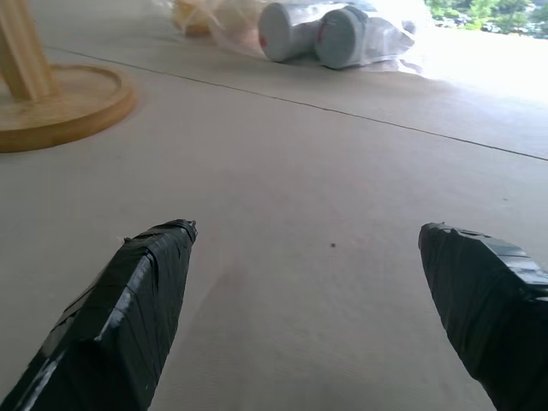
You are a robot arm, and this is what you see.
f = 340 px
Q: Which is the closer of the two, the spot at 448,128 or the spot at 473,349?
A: The spot at 473,349.
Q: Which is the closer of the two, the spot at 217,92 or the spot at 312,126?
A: The spot at 312,126.
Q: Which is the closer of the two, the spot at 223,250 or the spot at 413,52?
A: The spot at 223,250.
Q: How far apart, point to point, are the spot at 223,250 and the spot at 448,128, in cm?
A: 22.5 centimeters.
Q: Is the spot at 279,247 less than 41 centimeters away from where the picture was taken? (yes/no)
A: Yes.
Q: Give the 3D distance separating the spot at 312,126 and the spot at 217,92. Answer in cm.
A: 10.4 centimeters.
